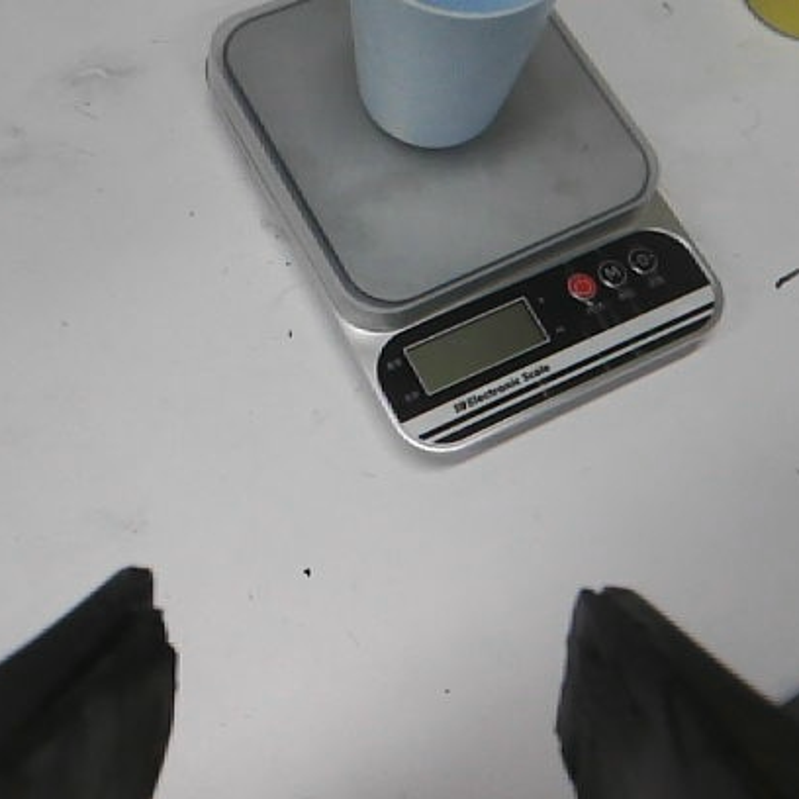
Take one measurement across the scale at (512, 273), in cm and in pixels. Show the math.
True size ≈ 14.4 cm
Edge pixels: (310, 265), (614, 99)
Size in the image = √((614 − 310)² + (265 − 99)²) = 346 px
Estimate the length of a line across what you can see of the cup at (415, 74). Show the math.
True size ≈ 5.8 cm
Edge pixels: (357, 74), (517, 74)
Size in the image = 517 − 357 = 160 px
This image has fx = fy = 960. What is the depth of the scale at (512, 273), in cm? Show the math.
Distance = focal length × true size ÷ size in the image = 960 × 14.4 ÷ 346 = 40.0 cm
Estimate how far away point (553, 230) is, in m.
0.370
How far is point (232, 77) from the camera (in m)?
0.378
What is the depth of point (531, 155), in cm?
37.8
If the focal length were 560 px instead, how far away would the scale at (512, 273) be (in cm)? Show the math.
Distance = focal length × true size ÷ size in the image = 560 × 14.4 ÷ 346 = 23.3 cm
